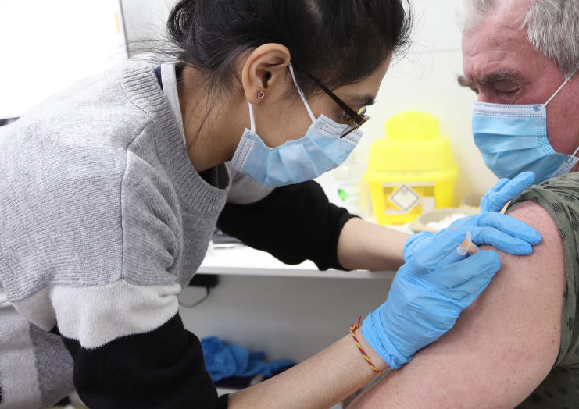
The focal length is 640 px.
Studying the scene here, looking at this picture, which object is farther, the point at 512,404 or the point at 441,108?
the point at 441,108

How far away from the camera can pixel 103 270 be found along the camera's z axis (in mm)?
826

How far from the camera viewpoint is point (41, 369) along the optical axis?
40.7 inches

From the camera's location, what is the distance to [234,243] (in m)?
2.02

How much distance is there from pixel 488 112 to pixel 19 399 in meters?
0.92

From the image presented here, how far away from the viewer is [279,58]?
0.96m

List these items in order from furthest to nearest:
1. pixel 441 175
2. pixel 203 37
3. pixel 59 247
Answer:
pixel 441 175, pixel 203 37, pixel 59 247

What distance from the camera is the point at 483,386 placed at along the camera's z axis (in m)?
0.88

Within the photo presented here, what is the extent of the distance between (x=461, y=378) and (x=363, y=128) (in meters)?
1.36

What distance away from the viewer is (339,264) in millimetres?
1488

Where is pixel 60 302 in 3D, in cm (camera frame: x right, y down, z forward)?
(-30, 13, 85)

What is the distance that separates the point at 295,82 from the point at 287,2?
0.12 meters

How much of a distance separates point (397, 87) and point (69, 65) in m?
1.10

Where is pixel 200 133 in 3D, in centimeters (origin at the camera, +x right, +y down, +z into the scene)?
(-14, -12, 104)

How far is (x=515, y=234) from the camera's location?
879 mm

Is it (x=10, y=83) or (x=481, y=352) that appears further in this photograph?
(x=10, y=83)

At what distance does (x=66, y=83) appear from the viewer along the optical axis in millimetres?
2209

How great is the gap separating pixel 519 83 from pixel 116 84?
2.16ft

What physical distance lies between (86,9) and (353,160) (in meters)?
1.01

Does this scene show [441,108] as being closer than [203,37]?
No

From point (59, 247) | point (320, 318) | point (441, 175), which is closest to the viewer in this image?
point (59, 247)

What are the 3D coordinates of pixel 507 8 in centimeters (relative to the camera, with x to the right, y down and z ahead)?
(36, -33, 106)

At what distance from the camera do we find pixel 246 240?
1458 mm
